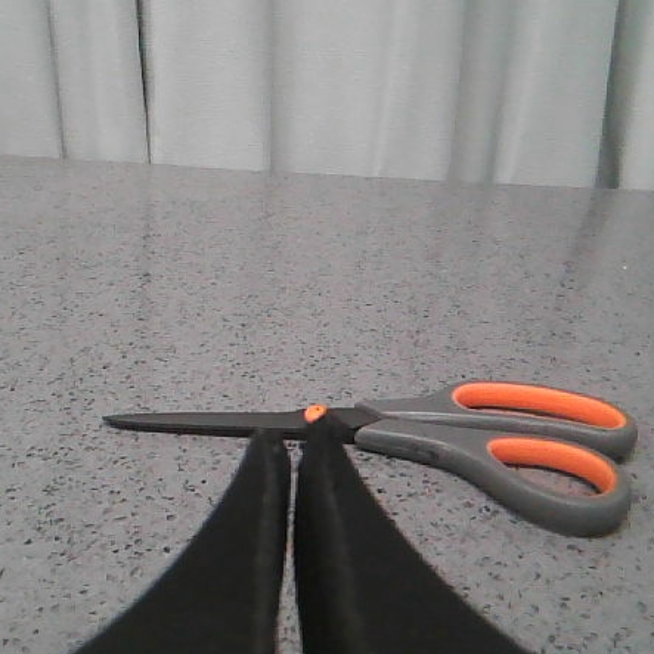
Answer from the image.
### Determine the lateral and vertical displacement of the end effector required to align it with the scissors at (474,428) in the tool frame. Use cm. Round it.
Right 7 centimetres, down 8 centimetres

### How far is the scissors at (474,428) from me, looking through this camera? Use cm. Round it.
Around 28 centimetres

